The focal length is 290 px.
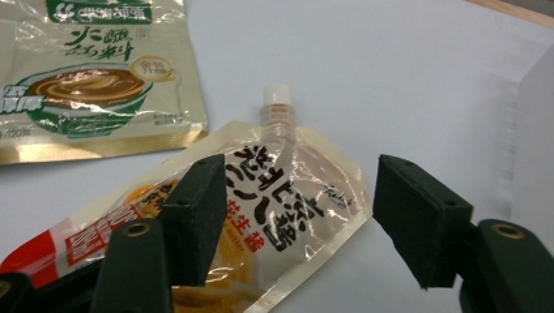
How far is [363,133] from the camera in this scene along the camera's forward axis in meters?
0.189

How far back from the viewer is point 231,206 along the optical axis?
13.8 centimetres

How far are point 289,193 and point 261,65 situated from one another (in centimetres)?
11.7

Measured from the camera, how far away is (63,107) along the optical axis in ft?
0.511

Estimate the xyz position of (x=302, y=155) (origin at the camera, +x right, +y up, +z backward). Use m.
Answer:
(0.015, 0.000, -0.160)

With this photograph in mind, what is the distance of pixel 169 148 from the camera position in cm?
16.5

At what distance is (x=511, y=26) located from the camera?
0.960 feet

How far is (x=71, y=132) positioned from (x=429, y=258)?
0.176 meters

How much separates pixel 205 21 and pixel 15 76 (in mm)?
140

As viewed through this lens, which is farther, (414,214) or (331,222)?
(331,222)

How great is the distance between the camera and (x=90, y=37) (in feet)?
0.677

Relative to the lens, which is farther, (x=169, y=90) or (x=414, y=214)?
(x=169, y=90)

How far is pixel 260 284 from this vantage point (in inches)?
4.94

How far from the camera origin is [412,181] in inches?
3.12

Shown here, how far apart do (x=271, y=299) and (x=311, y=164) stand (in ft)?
0.232

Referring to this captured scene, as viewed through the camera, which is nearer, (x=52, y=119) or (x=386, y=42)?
(x=52, y=119)

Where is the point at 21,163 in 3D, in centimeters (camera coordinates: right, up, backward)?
(-13.7, -0.4, -15.2)

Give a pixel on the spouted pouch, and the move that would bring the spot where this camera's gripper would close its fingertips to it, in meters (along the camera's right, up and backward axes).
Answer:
[288, 189], offset (-0.003, -0.011, -0.034)
